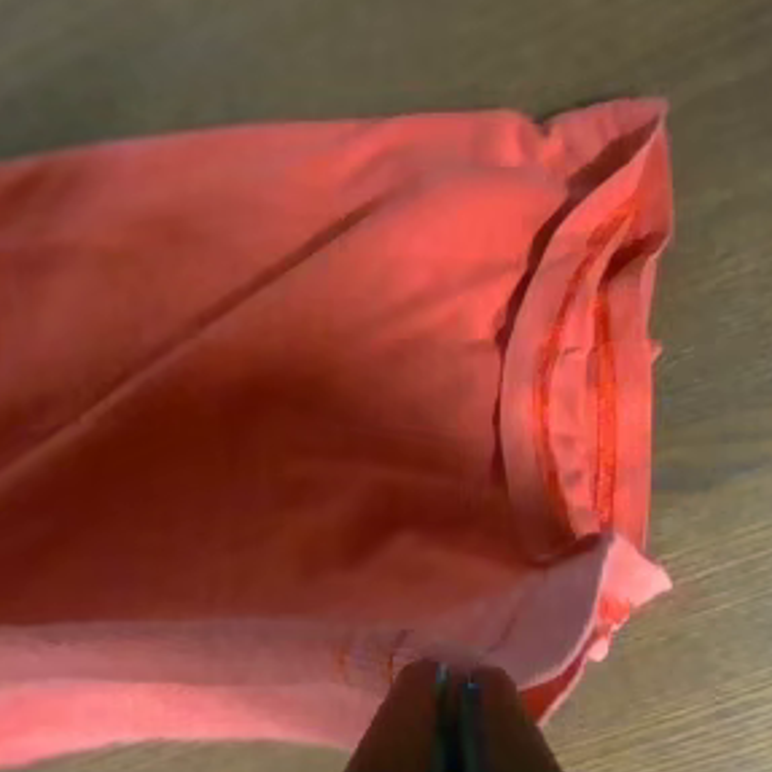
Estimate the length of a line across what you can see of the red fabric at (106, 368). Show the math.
Actual size ≈ 24.1 cm
Opposite edges: (66, 154), (175, 735)
Apparent size = sqrt((175 - 66)^2 + (735 - 154)^2) = 591 px
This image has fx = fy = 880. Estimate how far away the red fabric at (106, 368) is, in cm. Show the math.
Depth = focal length * actual size / apparent size = 880 * 24.1 / 591 = 35.9 cm
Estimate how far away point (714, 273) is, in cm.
31.4
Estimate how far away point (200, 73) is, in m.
0.372
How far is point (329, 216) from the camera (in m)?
0.340
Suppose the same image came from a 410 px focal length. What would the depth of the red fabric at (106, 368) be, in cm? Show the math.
Depth = focal length * actual size / apparent size = 410 * 24.1 / 591 = 16.7 cm
